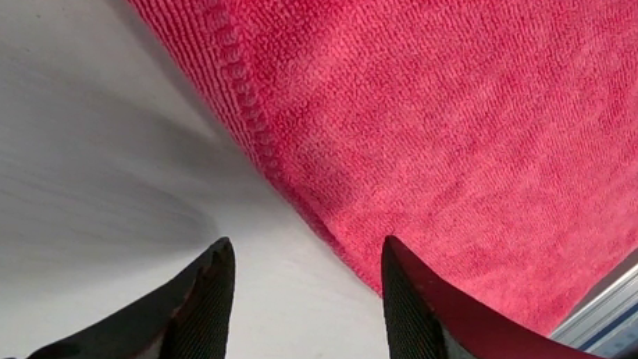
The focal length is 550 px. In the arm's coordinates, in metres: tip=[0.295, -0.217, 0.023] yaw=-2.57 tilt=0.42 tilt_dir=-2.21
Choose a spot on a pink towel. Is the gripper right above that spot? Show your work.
Pink towel: at (488, 54)
Spot straight below the gripper: (277, 206)
Gap right in the image ≈ 0.059 m
Gap up in the image ≈ 0.040 m
Image right, in the arm's axes = (cos(yaw), sin(yaw)) = (cos(-2.57), sin(-2.57)) = (-0.841, -0.541)
Image up, in the arm's axes = (-sin(yaw), cos(yaw)) = (0.541, -0.841)
Move = gap right · image right + gap up · image up = 0.059 · (-0.841, -0.541) + 0.040 · (0.541, -0.841) = (-0.028, -0.066) m
Target = tip + move = (0.295, -0.217) + (-0.028, -0.066) = (0.267, -0.283) m
Distance to move = √((-0.028)² + (-0.066)²) = 0.072 m
Lined up (within 0.02 m)? 0.072 ≥ 0.02, so no
